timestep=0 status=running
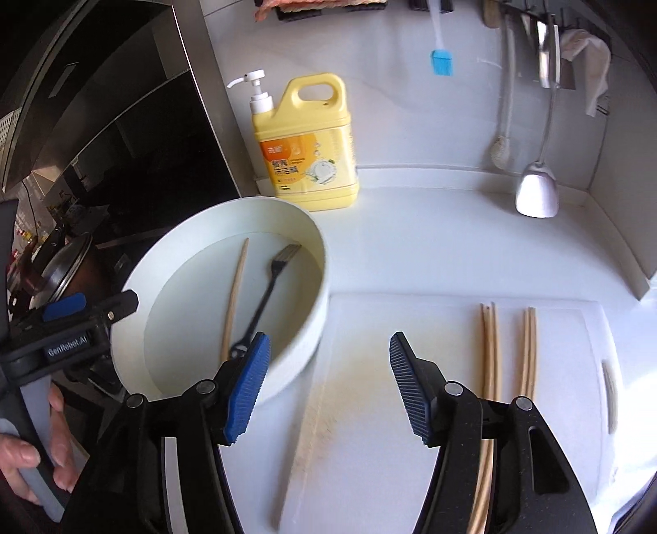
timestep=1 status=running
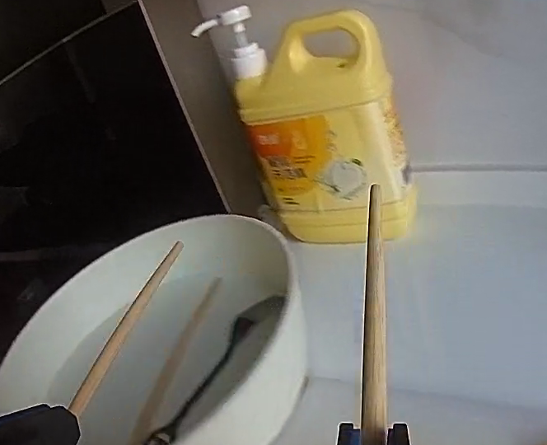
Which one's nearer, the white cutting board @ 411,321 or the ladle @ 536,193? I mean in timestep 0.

the white cutting board

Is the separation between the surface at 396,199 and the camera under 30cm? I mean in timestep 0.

no

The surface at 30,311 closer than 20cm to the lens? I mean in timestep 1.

no

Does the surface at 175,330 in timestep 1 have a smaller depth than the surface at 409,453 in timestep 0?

no

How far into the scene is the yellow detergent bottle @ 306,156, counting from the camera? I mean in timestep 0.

32.7cm

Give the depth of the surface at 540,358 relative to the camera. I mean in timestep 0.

18.7cm

